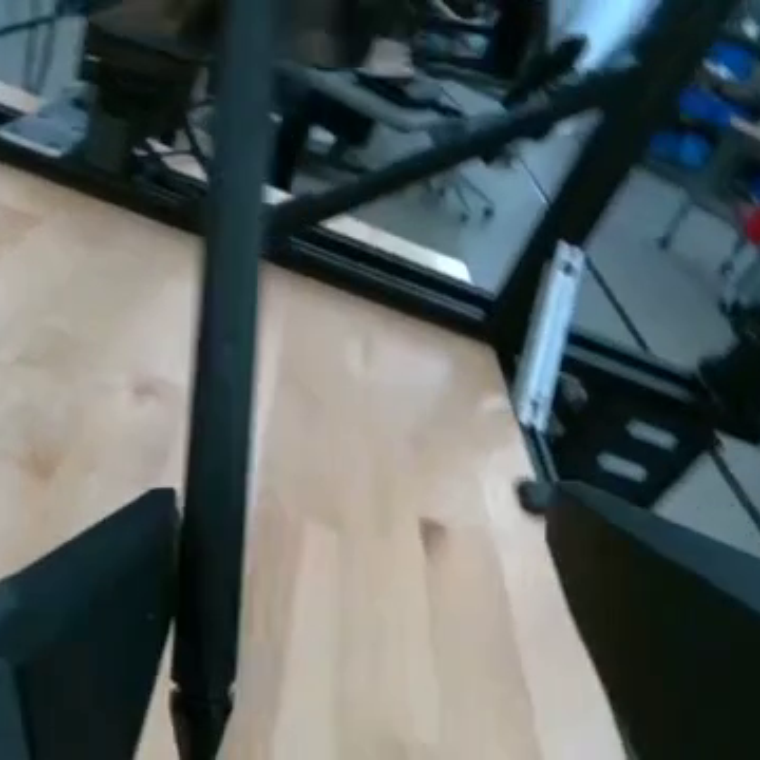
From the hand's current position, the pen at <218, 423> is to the left.
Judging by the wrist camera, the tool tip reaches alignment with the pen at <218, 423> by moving up.
